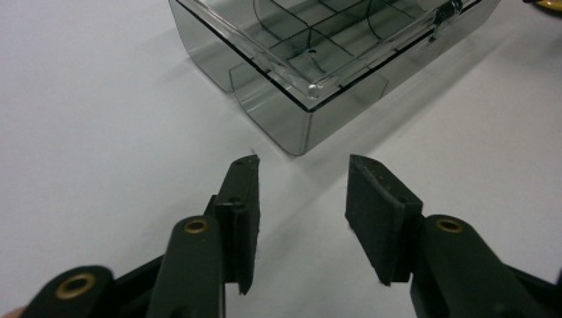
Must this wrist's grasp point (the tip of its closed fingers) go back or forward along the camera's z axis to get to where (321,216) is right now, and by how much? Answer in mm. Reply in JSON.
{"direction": "forward", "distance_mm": 25}

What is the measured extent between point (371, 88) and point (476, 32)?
14.7 centimetres

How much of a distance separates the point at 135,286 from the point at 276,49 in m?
0.152

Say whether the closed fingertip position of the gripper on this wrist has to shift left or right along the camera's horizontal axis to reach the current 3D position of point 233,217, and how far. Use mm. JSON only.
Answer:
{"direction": "left", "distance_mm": 22}

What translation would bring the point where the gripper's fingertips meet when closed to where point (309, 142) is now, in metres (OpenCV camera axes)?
(0.003, -0.014, 0.023)

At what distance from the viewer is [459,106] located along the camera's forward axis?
178mm

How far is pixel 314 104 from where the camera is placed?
116 millimetres

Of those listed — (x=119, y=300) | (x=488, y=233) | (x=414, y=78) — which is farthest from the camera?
(x=414, y=78)

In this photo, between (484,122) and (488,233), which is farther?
(484,122)

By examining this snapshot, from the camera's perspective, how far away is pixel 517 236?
13.3 centimetres

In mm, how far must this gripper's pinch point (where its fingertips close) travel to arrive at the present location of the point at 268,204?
36

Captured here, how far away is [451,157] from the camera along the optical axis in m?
0.157

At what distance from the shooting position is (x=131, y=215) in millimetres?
136

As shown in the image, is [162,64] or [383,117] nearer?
[383,117]

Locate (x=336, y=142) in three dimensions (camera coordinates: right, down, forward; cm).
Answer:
(3.2, -0.9, 16.1)

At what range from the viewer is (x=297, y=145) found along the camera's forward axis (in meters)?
0.139

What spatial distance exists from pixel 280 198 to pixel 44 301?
10.1 centimetres

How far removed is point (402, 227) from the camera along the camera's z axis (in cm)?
7.0

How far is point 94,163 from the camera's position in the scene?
0.151 m

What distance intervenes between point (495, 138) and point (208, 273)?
180 mm

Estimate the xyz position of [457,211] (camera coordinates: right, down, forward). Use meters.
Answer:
(0.087, 0.026, 0.140)

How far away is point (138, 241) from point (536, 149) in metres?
0.216

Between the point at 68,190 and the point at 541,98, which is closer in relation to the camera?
the point at 68,190

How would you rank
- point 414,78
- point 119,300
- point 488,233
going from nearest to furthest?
point 119,300 → point 488,233 → point 414,78

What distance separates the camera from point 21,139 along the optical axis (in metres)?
0.159

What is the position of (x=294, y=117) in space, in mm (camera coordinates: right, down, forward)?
(7, -18, 124)
